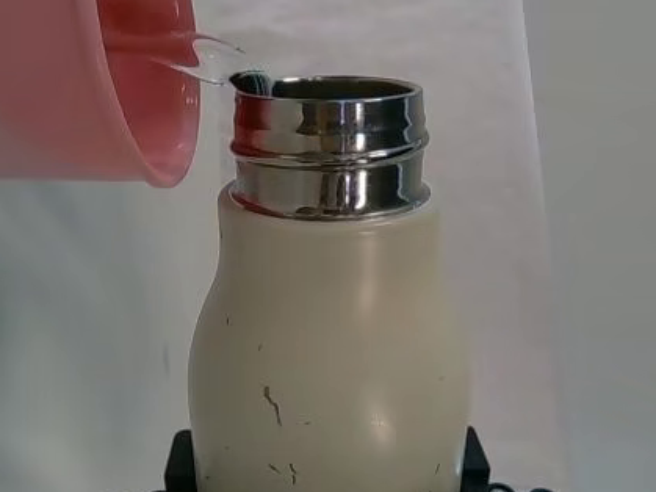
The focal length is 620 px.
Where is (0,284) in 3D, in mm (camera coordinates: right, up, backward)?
(-111, -13, -204)

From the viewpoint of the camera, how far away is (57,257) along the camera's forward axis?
245 mm

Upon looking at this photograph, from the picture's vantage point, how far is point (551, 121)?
0.785 m

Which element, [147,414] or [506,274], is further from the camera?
[506,274]

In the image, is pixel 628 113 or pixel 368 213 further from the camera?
pixel 628 113

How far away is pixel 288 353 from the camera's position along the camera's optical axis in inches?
5.29

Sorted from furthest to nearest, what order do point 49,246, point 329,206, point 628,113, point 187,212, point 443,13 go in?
point 628,113, point 443,13, point 187,212, point 49,246, point 329,206

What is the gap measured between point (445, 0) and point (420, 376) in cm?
58.0

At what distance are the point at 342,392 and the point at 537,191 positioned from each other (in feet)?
1.726

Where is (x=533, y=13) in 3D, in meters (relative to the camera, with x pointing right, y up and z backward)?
(0.245, 0.279, -0.747)

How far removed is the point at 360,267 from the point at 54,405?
0.164m

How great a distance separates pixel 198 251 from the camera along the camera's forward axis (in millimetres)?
471

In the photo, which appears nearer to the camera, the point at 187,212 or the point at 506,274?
the point at 187,212

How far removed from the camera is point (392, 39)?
2.077 ft

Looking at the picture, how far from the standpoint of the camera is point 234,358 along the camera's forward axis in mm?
140

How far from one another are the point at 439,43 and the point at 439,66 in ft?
0.083

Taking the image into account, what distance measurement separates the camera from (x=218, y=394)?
0.143 m

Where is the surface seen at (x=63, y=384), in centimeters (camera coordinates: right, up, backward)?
(-10.7, -5.6, -24.3)

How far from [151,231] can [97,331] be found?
0.315 feet

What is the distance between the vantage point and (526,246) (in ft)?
1.965

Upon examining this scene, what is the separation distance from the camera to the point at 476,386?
22.76 inches

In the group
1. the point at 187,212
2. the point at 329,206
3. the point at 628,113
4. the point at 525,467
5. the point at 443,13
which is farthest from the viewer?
the point at 628,113

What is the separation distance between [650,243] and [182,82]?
0.783 meters
